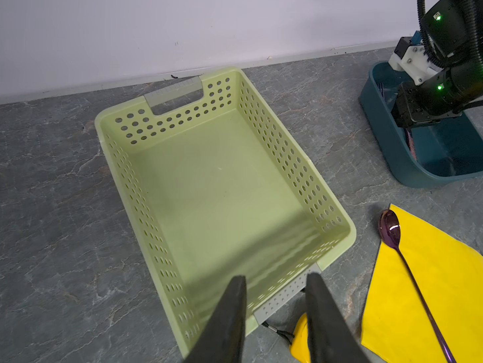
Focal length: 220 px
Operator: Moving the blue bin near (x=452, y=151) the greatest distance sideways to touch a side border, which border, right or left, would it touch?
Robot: left
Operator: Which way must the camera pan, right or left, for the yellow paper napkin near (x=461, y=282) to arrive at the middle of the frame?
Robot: right
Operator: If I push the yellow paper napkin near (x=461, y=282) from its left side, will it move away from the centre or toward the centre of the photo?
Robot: away from the centre
